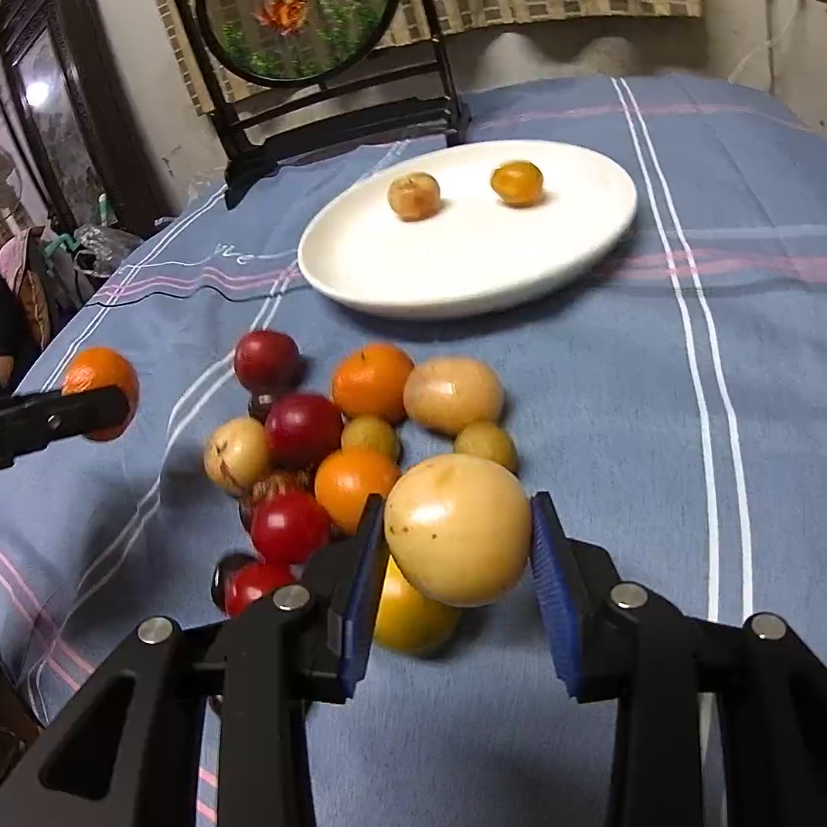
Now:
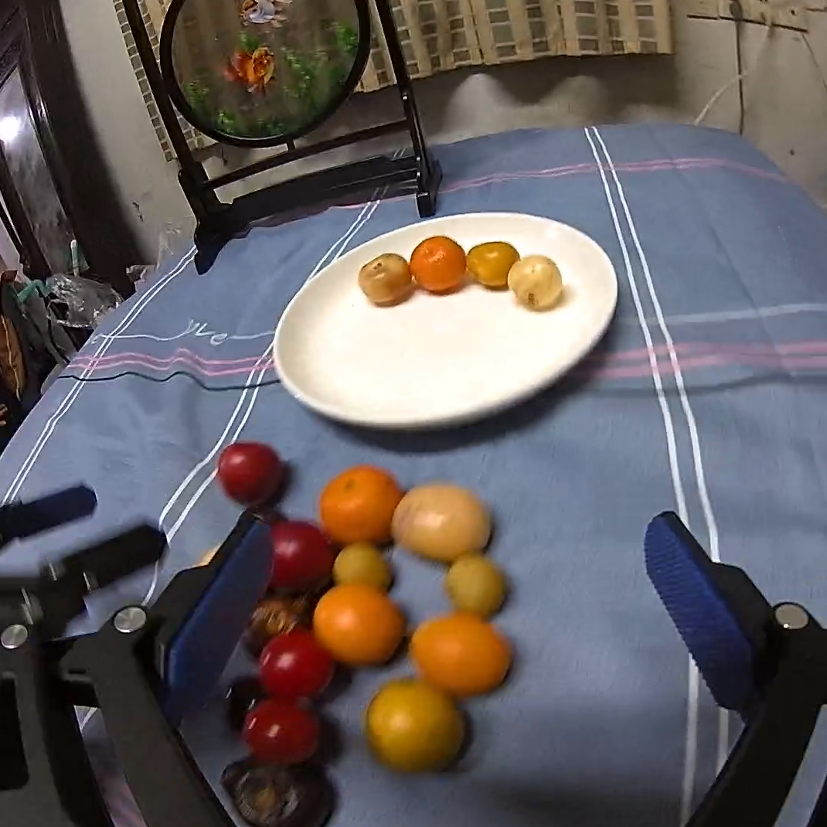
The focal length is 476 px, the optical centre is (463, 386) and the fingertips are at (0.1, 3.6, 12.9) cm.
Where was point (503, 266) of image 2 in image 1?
[526, 184]
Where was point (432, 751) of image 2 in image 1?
[421, 633]
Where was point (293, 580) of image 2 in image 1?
[297, 449]
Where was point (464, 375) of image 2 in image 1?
[484, 268]
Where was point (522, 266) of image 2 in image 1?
[545, 182]
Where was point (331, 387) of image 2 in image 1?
[353, 281]
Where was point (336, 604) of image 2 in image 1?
[340, 467]
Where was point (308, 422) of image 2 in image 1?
[330, 322]
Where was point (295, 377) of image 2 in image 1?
[318, 274]
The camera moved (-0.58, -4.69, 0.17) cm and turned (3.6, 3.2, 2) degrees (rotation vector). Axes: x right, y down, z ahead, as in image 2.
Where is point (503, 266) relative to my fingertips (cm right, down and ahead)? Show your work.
Match in image 1: (526, 184)
Lens distortion: too large to triangulate
Estimated depth ≈ 35.6 cm
Right of the camera ≈ 3.1 cm
Down from the camera ≈ -9.2 cm
Offset = (right, down, depth) - fingertips = (3.1, -9.2, 35.6) - (0.1, 3.6, 12.9) = (3.0, -12.8, 22.7) cm
Is that point where the fingertips would close? no
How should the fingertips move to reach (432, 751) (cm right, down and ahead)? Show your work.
Match in image 1: (421, 633)
Lens distortion: too large to triangulate
Estimated depth ≈ 13.5 cm
Right of the camera ≈ -1.1 cm
Down from the camera ≈ 13.2 cm
Offset = (right, down, depth) - fingertips = (-1.1, 13.2, 13.5) - (0.1, 3.6, 12.9) = (-1.2, 9.6, 0.6) cm
Is that point where the fingertips would close? no
